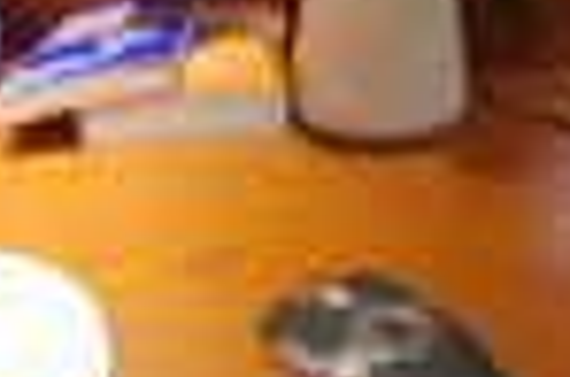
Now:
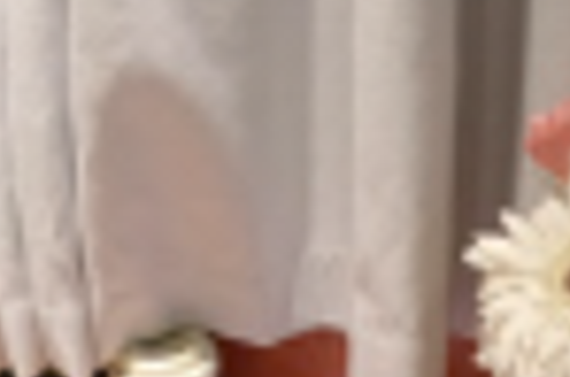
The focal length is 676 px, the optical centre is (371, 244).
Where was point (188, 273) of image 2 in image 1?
out of view
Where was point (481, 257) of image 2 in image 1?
out of view
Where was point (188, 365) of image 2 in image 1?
out of view
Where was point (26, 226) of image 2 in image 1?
out of view
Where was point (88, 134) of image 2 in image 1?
out of view
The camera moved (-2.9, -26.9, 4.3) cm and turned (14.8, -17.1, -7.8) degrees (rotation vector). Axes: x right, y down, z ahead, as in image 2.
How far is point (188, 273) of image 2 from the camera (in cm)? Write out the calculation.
In image 1: out of view, so can't triangulate
Depth by eye: about 50.9 cm
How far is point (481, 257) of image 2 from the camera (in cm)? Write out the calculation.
In image 1: out of view, so can't triangulate
Depth by eye: about 32.0 cm
